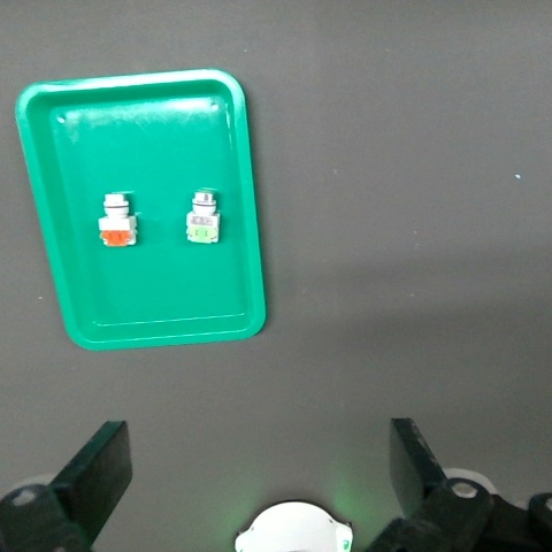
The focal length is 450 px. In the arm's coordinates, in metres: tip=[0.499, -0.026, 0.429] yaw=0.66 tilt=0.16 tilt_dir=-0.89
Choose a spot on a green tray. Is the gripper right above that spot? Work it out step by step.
Green tray: pixel (246, 174)
Going straight down, the gripper lands at: (280, 245)
Gap right in the picture ≈ -0.039 m
Gap up in the picture ≈ 0.092 m
Picture right, in the arm's axes = (cos(yaw), sin(yaw)) = (cos(0.66), sin(0.66)) = (0.790, 0.613)
Picture up, in the arm's axes = (-sin(yaw), cos(yaw)) = (-0.613, 0.790)
Move = gap right * picture right + gap up * picture up = -0.039 * (0.790, 0.613) + 0.092 * (-0.613, 0.790) = (-0.087, 0.049) m
New position = tip + move = (0.499, -0.026) + (-0.087, 0.049) = (0.412, 0.023) m
Distance to move = sqrt((-0.087)^2 + 0.049^2) = 0.100 m
Lined up (within 0.02 m)? 0.100 >= 0.02, so no
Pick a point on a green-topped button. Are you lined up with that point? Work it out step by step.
Green-topped button: pixel (204, 216)
Going straight down, the gripper lands at: (280, 245)
Gap right in the picture ≈ -0.092 m
Gap up in the picture ≈ 0.043 m
Picture right, in the arm's axes = (cos(yaw), sin(yaw)) = (cos(0.66), sin(0.66)) = (0.790, 0.613)
Picture up, in the arm's axes = (-sin(yaw), cos(yaw)) = (-0.613, 0.790)
Move = gap right * picture right + gap up * picture up = -0.092 * (0.790, 0.613) + 0.043 * (-0.613, 0.790) = (-0.099, -0.022) m
New position = tip + move = (0.499, -0.026) + (-0.099, -0.022) = (0.400, -0.048) m
Distance to move = sqrt((-0.099)^2 + (-0.022)^2) = 0.101 m
Lined up (within 0.02 m)? 0.101 >= 0.02, so no
